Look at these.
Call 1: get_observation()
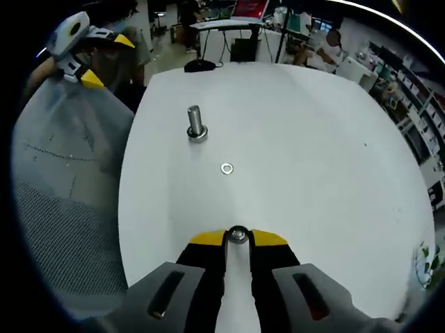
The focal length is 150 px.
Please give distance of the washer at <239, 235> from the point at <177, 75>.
Roughly 53.6 centimeters
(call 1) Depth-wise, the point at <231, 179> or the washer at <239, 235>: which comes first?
The washer at <239, 235>
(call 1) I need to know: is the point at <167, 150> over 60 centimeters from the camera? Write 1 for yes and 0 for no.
0
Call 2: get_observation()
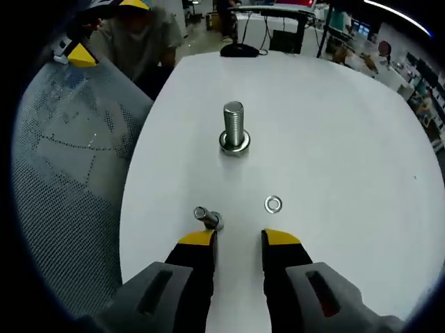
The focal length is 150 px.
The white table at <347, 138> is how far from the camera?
Roughly 20.2 centimeters
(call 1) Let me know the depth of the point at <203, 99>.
Roughly 34.0 centimeters
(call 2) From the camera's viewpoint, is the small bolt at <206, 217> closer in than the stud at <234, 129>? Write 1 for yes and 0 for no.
1
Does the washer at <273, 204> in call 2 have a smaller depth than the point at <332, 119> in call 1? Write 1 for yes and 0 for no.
1
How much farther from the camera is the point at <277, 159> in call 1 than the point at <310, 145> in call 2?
6.0 centimeters
